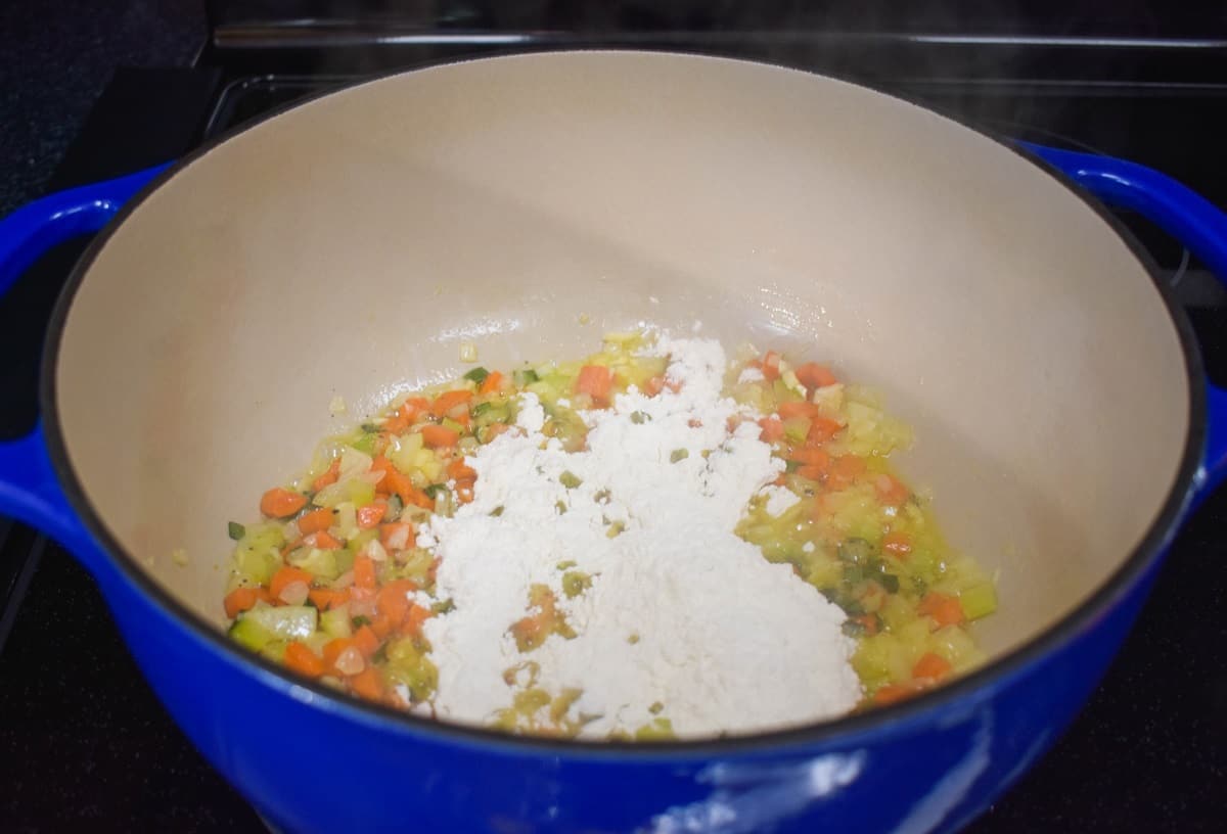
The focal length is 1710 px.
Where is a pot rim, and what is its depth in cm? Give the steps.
Position in the image: (710, 744)
Endpoints: (65, 487), (1173, 529)
Size in the image = √((1173 - 65)² + (529 - 487)²) = 1109 px
Real size ≈ 22.9 cm
Distance = focal length · real size / size in the image = 1710 · 22.9 / 1109 = 35.3 cm
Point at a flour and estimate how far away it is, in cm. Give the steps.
Position in the image: (642, 571)
Endpoints: (436, 516), (848, 652)
Size in the image = √((848 - 436)² + (652 - 516)²) = 434 px
Real size ≈ 12.2 cm
Distance = focal length · real size / size in the image = 1710 · 12.2 / 434 = 48.1 cm
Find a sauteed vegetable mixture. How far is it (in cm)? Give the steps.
Position in the image: (419, 467)
Endpoints: (235, 547), (928, 516)
Size in the image = √((928 - 235)² + (547 - 516)²) = 694 px
Real size ≈ 20.6 cm
Distance = focal length · real size / size in the image = 1710 · 20.6 / 694 = 50.8 cm
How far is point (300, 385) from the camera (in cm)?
53.8
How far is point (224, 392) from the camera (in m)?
0.52
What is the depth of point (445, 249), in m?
0.56
